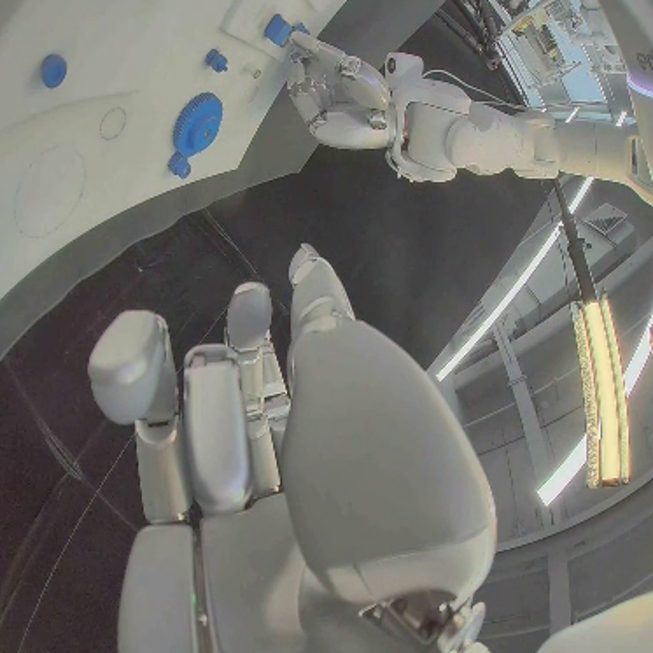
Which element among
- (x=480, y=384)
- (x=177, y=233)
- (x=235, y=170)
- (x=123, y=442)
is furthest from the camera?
(x=480, y=384)

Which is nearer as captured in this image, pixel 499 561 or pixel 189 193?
pixel 189 193

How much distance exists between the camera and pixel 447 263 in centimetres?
118.1

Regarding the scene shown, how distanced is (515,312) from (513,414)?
1.082m

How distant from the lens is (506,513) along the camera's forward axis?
1.743m

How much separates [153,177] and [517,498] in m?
3.115

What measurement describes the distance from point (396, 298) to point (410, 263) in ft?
0.541

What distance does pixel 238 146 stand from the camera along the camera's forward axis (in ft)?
1.071

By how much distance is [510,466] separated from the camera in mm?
1959

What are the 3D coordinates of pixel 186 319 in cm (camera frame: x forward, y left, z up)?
(68.9, 45.5, 2.4)

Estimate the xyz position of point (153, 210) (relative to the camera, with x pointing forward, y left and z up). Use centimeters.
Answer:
(24.7, 22.5, 12.5)

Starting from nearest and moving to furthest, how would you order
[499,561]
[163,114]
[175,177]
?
1. [163,114]
2. [175,177]
3. [499,561]

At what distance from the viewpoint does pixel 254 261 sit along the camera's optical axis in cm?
87.8

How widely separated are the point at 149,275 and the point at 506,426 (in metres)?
3.230

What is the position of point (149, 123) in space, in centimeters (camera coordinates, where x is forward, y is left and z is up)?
(14.7, 15.6, 14.9)

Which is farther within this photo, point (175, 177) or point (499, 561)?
point (499, 561)

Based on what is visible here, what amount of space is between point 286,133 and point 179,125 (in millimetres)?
324

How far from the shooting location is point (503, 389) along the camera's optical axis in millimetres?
2299

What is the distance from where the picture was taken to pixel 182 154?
20.6cm

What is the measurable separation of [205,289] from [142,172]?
0.606 metres

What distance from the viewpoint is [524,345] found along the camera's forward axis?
2338 mm

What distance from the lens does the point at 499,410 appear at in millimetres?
2238

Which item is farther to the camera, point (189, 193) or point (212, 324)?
point (212, 324)
